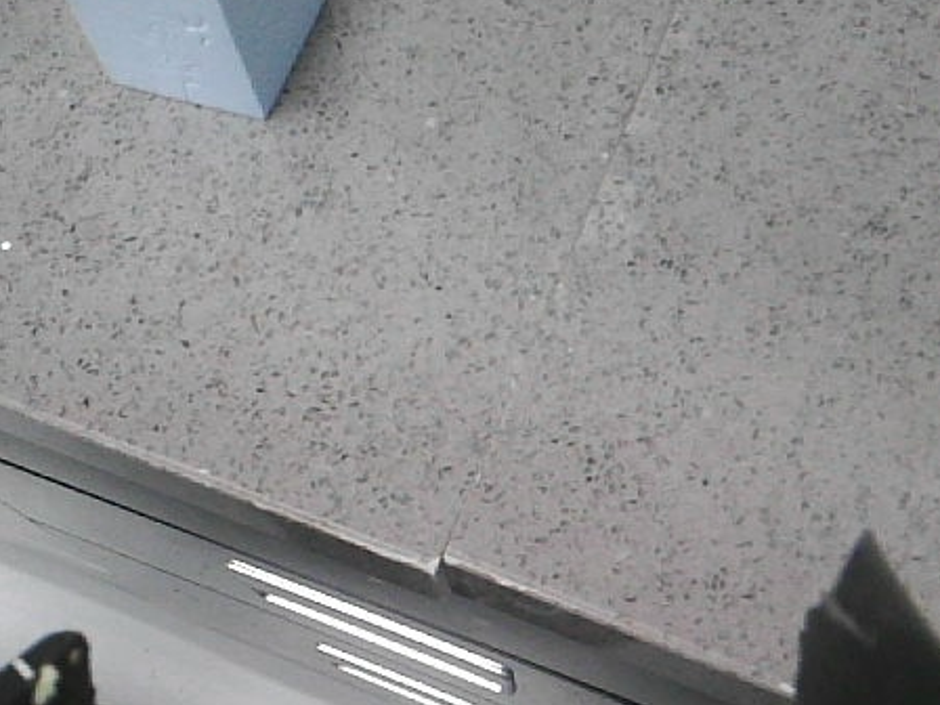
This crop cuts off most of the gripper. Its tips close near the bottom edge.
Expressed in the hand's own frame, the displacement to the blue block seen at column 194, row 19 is 3.0 inches left, 2.9 inches up and 9.5 inches forward.
